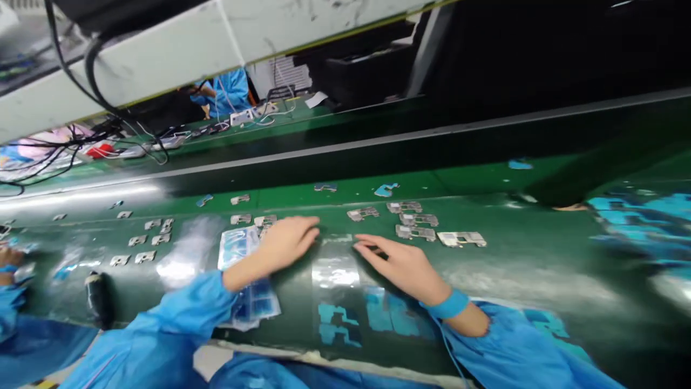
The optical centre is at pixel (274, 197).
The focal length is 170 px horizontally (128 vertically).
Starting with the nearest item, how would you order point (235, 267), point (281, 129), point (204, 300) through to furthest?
point (204, 300) < point (235, 267) < point (281, 129)

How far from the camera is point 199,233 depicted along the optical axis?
53.8 cm

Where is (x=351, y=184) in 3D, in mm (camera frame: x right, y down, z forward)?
(231, -51, 512)

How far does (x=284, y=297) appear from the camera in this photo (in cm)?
35.5

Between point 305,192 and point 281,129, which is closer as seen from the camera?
point 305,192

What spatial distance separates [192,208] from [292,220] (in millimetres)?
443

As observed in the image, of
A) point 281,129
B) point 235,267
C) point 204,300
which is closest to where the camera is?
point 204,300

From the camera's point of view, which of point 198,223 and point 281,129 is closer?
point 198,223

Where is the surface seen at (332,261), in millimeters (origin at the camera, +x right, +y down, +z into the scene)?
(130, 186, 381)

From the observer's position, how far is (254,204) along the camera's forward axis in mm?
554

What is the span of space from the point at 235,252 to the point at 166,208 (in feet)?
1.413

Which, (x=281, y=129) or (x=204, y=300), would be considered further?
(x=281, y=129)

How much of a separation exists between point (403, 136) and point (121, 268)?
1.075 metres

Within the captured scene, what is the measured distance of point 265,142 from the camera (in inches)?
52.74

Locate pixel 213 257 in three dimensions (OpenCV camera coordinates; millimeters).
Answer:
(-162, 211, 461)

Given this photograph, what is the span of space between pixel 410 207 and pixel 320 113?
2.497 ft

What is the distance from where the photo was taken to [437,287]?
0.814 feet

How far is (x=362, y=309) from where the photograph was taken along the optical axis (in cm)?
31.5

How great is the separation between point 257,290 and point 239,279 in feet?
0.351

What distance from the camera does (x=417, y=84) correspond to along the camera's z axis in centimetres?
68.8

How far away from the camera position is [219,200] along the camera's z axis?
62.7 centimetres

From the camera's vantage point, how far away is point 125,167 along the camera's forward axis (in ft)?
4.224

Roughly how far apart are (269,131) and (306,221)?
77.6 cm
